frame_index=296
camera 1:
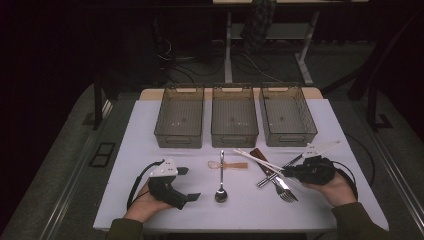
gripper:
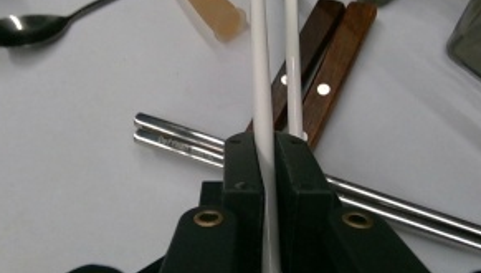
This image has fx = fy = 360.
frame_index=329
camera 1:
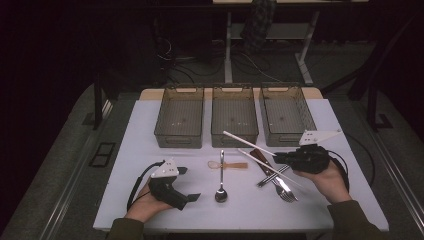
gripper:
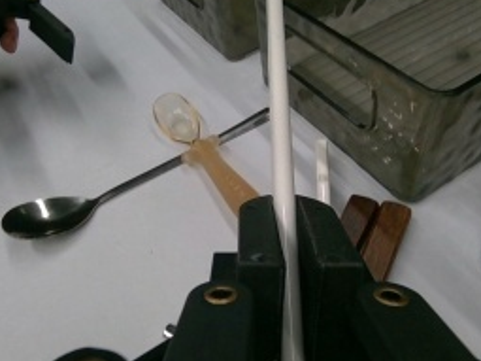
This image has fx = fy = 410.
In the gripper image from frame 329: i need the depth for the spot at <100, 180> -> ~27.3 centimetres
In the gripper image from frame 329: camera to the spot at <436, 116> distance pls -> ~17.6 centimetres
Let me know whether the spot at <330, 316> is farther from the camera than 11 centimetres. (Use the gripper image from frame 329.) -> no
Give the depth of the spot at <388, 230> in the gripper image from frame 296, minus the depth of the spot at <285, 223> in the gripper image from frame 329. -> -2.5 centimetres
